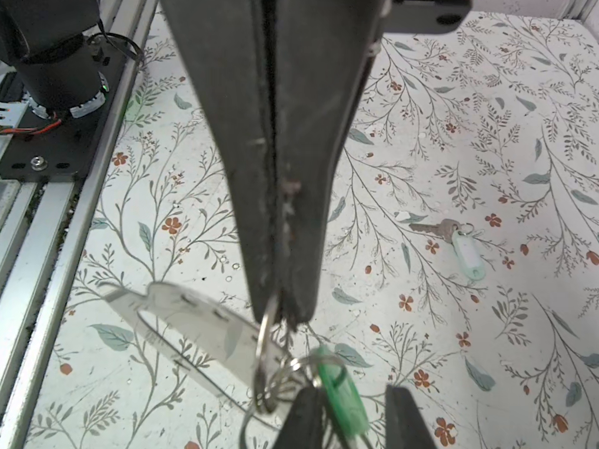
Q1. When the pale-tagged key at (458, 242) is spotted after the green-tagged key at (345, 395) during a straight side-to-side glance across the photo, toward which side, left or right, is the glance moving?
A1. right

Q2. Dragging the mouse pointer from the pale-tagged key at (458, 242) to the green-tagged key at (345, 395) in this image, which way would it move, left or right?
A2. left

